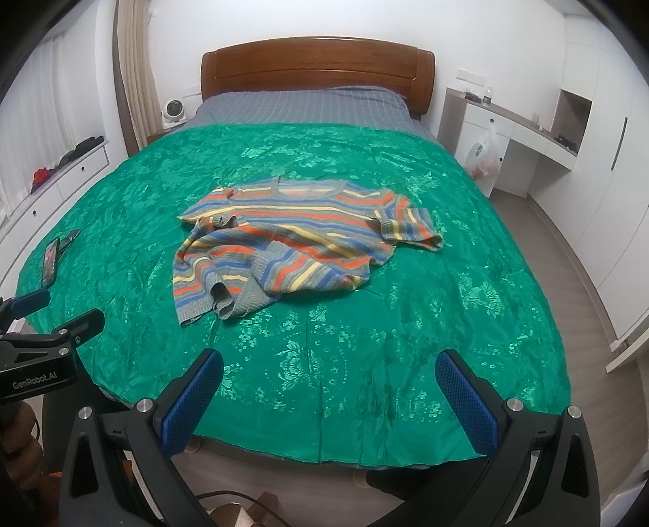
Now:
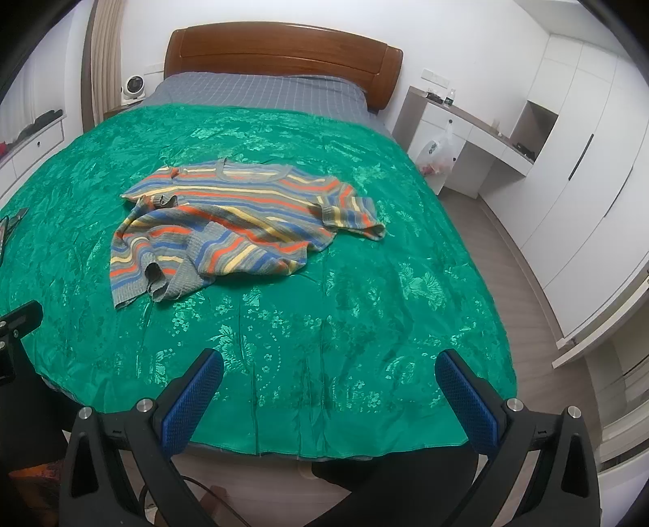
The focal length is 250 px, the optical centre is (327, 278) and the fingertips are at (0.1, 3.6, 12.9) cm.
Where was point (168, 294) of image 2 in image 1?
[235, 311]
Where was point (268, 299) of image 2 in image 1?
[334, 314]
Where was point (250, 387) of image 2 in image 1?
[316, 399]
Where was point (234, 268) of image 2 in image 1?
[301, 286]
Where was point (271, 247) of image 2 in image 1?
[335, 263]
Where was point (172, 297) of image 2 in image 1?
[239, 314]
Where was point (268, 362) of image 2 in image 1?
[335, 375]
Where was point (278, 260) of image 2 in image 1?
[342, 276]
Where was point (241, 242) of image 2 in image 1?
[305, 260]
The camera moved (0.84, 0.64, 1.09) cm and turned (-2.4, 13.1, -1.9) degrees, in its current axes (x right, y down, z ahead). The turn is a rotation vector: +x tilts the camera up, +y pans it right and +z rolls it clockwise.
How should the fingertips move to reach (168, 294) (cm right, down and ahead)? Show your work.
Match in image 1: (235, 311)
Lens distortion: too large to triangulate
Estimated depth ≈ 25.6 cm
Right of the camera ≈ -19.1 cm
Down from the camera ≈ 1.9 cm
From the fingertips = (right, down, depth) - fingertips = (-19.1, 1.9, 25.6) - (0.1, 3.6, 12.9) = (-19.2, -1.7, 12.7) cm
Would closing now pinch that exact spot? no
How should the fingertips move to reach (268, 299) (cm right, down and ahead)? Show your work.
Match in image 1: (334, 314)
Lens distortion: small
Without the rotation = (334, 314) rotated by (2.4, -13.1, 1.9) degrees = (275, 303)
Parallax in x = 275 - 268 = 7 px, too small to triangulate
Estimated depth ≈ 30.9 cm
Right of the camera = (x - centre x) × depth / focal length = (268 - 327) × 30.9 / 250 = -7.3 cm
Down from the camera = (y - centre y) × depth / focal length = (299 - 278) × 30.9 / 250 = 2.6 cm
From the fingertips = (right, down, depth) - fingertips = (-7.3, 2.6, 30.9) - (0.1, 3.6, 12.9) = (-7.4, -1.0, 18.0) cm
Would closing now pinch that exact spot? no
